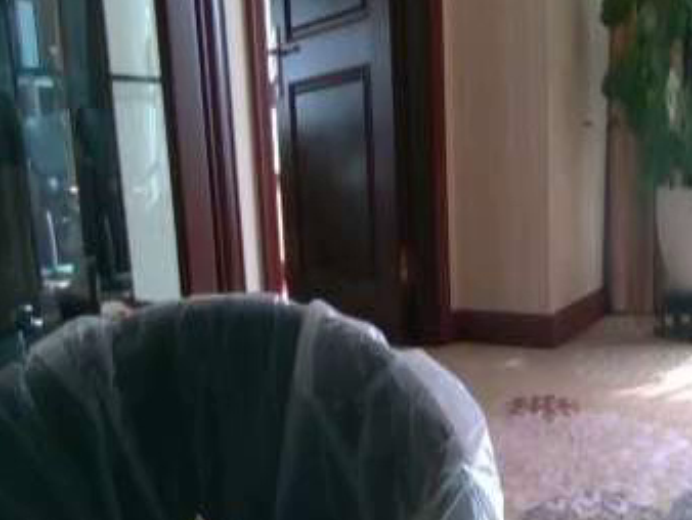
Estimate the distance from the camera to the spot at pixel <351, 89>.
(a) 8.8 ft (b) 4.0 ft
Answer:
(a)
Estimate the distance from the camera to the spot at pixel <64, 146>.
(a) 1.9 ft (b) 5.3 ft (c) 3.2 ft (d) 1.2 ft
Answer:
(c)
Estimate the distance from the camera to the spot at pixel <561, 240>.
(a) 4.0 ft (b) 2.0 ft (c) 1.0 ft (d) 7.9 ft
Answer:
(d)
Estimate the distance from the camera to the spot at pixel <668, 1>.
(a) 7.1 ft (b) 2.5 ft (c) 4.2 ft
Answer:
(a)
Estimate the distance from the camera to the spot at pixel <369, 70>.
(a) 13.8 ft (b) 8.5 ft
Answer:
(b)
